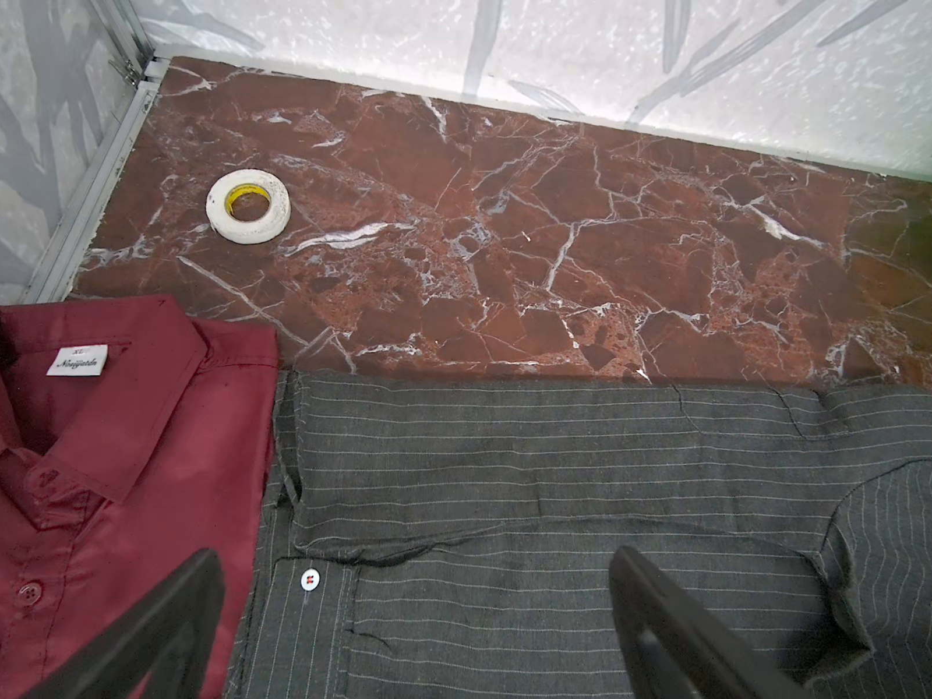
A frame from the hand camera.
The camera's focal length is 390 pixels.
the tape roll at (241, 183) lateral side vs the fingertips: left
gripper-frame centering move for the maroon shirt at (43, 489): 23.4 cm to the left, 9.8 cm down
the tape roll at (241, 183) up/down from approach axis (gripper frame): 5.2 cm up
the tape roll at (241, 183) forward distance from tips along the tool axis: 33.7 cm
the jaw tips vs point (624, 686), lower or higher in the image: higher
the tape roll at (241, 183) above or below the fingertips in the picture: above
